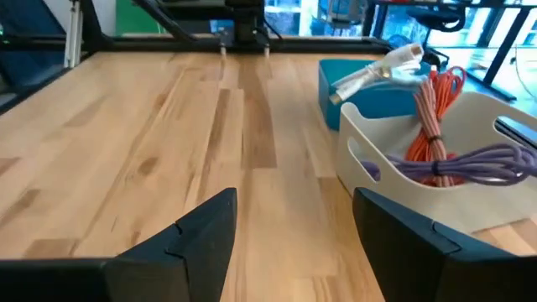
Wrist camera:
Relative to the end effector, the teal bin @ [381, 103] falls on the right.
The teal bin lies ahead of the gripper tips, along the gripper axis, by 25.2 centimetres.
